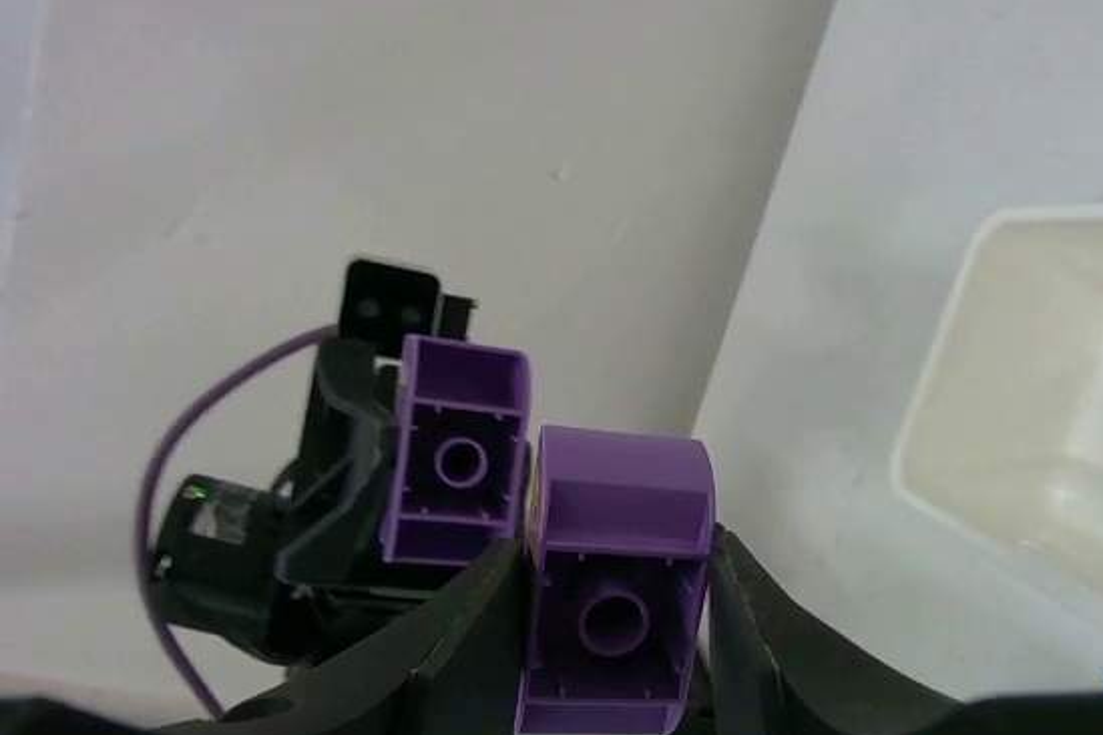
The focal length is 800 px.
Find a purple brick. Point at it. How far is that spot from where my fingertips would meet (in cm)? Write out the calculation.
Where the fingertips would meet: pixel (618, 550), depth ≈ 14.9 cm
Purple brick: pixel (623, 503), depth ≈ 13.0 cm
Ahead = object depth - fingertip depth = 13.0 - 14.9 = -1.9 cm
Right of the fingertips ≈ 0.1 cm
Down from the fingertips ≈ -1.0 cm
Straight-line distance = √(ahead² + right² + down²) = √((-1.9)² + 0.1² + (-1.0)²) = 2.1 cm
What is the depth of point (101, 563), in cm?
66.1
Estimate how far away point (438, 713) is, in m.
0.081
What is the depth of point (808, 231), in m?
0.547
